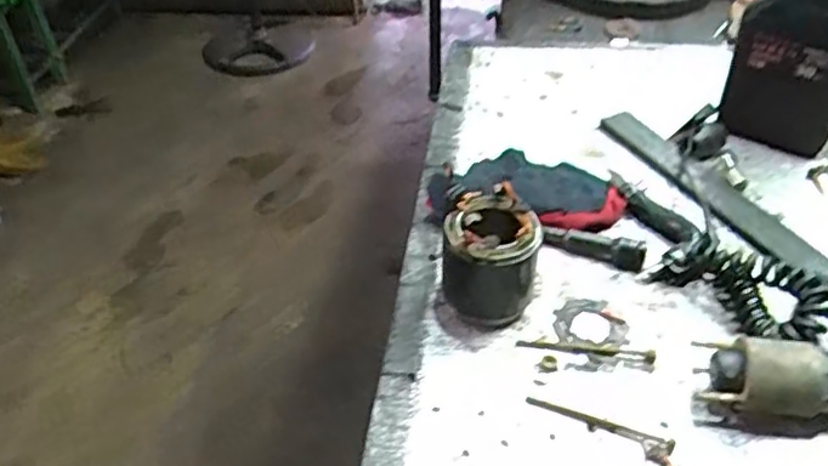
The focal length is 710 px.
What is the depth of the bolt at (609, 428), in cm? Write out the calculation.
Edge pixels: (527, 403), (674, 448)
Real size ≈ 10.6 cm
Size in the image = √((674 − 527)² + (448 − 403)²) = 154 px
Depth = focal length × real size / size in the image = 710 × 10.6 / 154 = 48.9 cm
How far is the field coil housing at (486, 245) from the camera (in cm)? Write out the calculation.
Edge pixels: (498, 184), (498, 327)
Real size ≈ 11.2 cm
Size in the image = 327 − 184 = 143 px
Depth = focal length × real size / size in the image = 710 × 11.2 / 143 = 55.6 cm
